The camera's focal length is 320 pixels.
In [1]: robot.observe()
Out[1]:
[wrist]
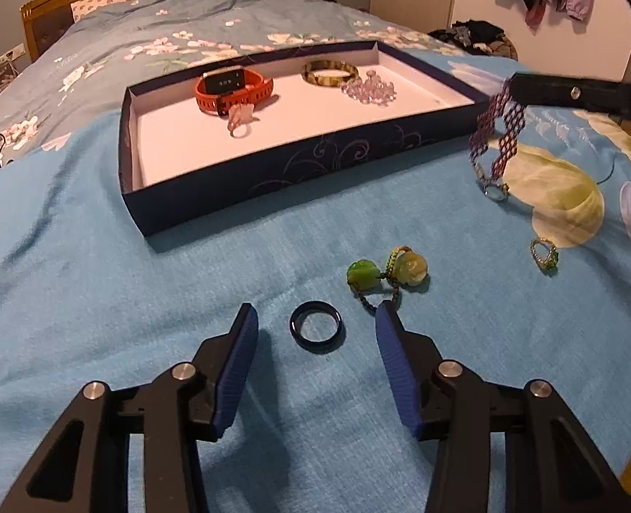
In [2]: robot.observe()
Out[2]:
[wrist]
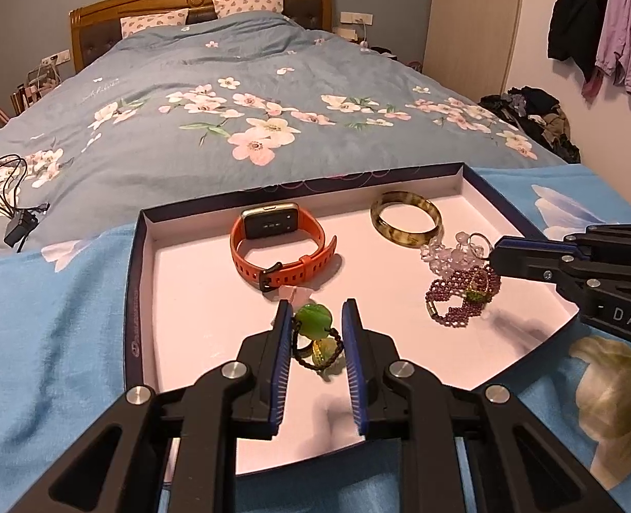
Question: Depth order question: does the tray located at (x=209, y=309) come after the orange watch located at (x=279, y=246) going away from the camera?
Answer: nope

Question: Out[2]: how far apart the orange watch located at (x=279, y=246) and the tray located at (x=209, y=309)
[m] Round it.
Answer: My estimate is 0.07m.

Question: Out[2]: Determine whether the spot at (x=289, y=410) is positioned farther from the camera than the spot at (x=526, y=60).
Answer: nope

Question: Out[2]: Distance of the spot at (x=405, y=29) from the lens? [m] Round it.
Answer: Depth: 1.94m.

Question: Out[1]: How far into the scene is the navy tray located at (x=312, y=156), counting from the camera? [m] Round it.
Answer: The camera is 0.18m from the navy tray located at (x=312, y=156).

